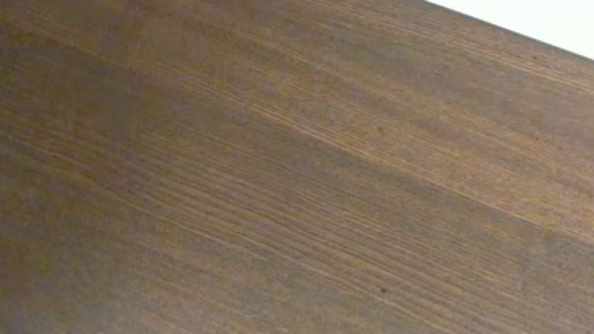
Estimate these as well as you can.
- Point column 182, row 313 is how far from the camera? Report lengths in centimetres. Reply in plain English.
- Depth: 40.6 cm.
- Let me know the depth of point column 521, row 57. Report lengths in centimetres. Reply in plain English.
- Approximately 43.3 cm.
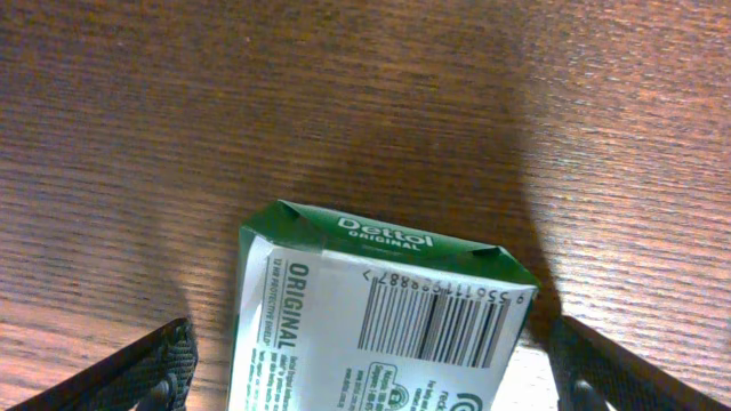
- Point column 520, row 169 is how far from the camera? Report lengths in centimetres. Reply in plain English.
- Depth: 8.8 cm.
- Let me know the depth of point column 621, row 190. Report lengths in centimetres. Reply in plain English.
- Approximately 8.8 cm.
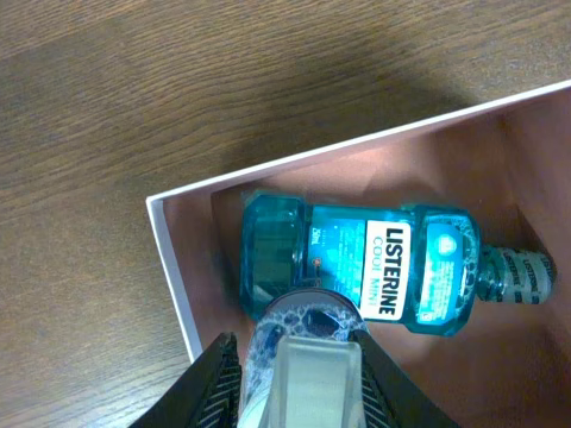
- Point column 24, row 383 is how far from the camera? Report lengths in centimetres. Reply in plain English.
- Depth: 29.0 cm.
- Let me know the depth of point column 497, row 318. Report lengths in centimetres. Reply in plain English.
- Approximately 24.6 cm.
